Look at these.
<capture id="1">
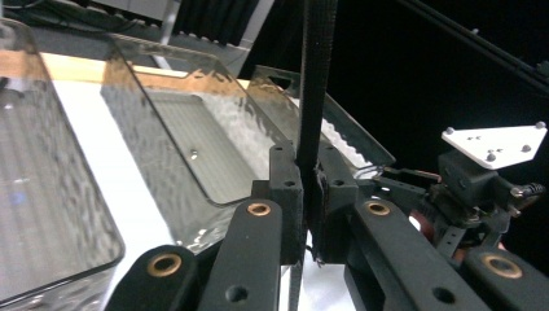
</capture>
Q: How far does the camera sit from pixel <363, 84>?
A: About 126.3 cm.
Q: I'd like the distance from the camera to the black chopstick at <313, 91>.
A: About 7.5 cm.
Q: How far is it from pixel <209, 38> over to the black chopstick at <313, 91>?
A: About 254.0 cm.
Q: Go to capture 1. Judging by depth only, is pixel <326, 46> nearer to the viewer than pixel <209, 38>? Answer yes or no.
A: Yes.
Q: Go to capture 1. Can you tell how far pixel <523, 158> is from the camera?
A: About 20.8 cm.
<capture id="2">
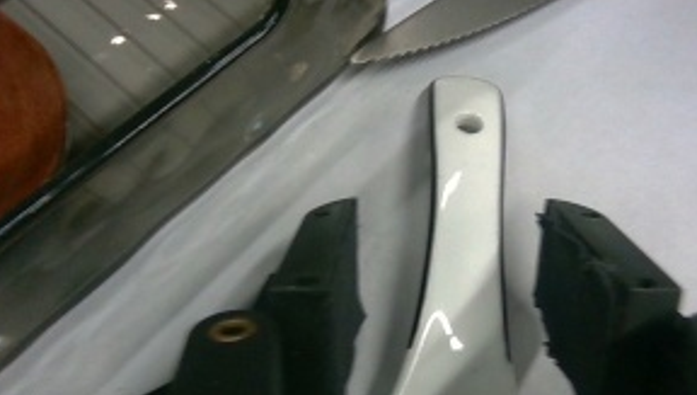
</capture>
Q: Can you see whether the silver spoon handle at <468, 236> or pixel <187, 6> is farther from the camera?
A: Pixel <187, 6>.
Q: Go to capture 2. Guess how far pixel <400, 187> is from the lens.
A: About 11.8 cm.
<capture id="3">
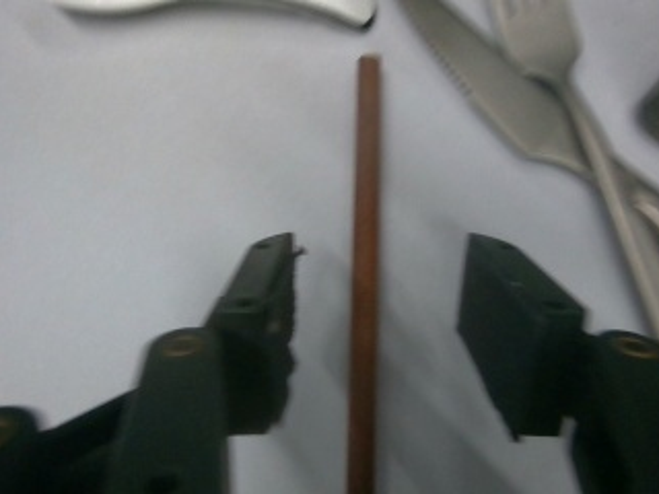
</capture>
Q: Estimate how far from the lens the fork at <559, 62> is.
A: About 14.3 cm.
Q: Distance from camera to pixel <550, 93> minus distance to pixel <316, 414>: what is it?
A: About 2.2 cm.
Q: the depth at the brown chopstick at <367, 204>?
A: About 13.3 cm.
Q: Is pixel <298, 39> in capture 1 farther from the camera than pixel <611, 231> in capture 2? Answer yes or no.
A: Yes.
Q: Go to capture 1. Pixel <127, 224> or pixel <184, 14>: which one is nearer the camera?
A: Pixel <127, 224>.
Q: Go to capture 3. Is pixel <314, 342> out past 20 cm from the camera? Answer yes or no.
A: No.
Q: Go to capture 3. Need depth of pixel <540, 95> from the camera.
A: About 14.1 cm.
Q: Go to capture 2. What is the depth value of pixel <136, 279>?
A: About 10.9 cm.
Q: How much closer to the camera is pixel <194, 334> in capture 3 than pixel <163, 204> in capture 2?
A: 3.5 cm.
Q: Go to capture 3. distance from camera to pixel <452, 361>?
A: About 12.0 cm.
